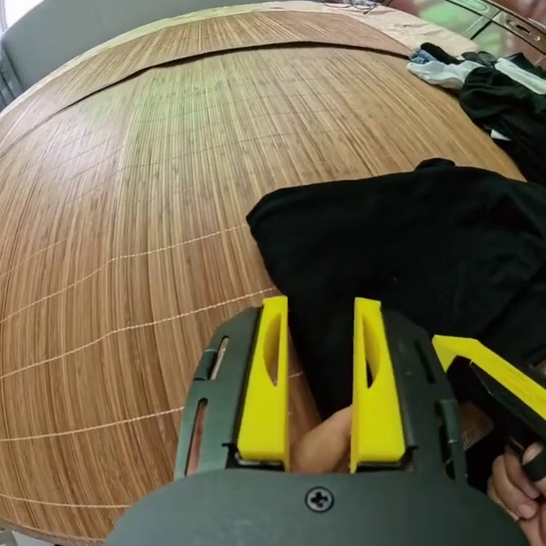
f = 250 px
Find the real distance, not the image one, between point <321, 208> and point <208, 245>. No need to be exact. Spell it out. twelve centimetres
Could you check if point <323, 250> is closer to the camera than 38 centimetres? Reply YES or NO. YES
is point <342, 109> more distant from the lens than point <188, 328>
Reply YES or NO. YES
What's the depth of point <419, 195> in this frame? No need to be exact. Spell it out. twenty-five centimetres
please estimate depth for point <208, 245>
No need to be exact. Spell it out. twenty-six centimetres
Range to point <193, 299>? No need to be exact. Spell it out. twenty-three centimetres
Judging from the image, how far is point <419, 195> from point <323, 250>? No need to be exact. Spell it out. fourteen centimetres
